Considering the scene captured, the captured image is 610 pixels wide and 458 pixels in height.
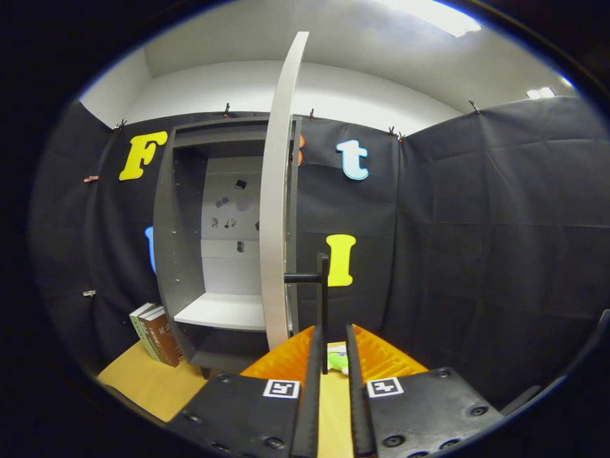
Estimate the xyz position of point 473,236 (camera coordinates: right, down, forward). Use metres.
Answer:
(0.692, 0.030, 0.657)

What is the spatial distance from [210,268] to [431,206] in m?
1.07

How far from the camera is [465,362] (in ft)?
1.75

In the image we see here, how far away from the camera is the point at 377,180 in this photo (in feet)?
3.73

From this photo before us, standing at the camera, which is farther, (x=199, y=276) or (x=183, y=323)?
(x=199, y=276)

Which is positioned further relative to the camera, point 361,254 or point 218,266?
point 361,254

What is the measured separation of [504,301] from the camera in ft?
1.50

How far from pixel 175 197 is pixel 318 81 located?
4.321ft

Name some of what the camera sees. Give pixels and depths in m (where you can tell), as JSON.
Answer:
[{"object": "grey cabinet", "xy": [176, 254], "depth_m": 0.557}, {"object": "white shelf", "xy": [220, 312], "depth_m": 0.559}, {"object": "tan counter", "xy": [145, 381]}, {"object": "small green soft toy", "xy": [338, 361]}]

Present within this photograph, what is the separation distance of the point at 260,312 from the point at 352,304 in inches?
27.83

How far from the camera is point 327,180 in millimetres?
1089

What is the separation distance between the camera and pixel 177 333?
0.47 m

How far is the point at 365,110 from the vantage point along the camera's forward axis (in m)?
1.17

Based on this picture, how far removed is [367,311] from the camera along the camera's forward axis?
3.685 ft

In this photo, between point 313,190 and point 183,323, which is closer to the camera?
point 183,323

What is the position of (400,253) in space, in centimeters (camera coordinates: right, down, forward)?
(55.1, 16.1, 111.0)

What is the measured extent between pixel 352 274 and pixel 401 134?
3.696 feet

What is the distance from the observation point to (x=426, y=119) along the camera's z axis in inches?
49.28
